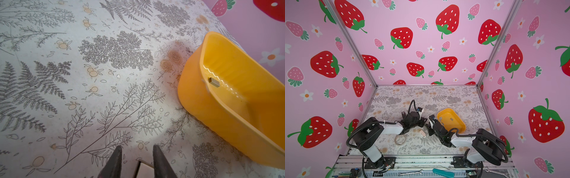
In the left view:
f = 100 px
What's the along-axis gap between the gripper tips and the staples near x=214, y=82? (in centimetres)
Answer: About 14.6cm.
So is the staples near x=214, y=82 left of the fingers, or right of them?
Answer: Right.
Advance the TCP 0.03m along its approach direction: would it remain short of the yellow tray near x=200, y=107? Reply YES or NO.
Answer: YES.
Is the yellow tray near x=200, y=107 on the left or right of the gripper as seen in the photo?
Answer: Right.
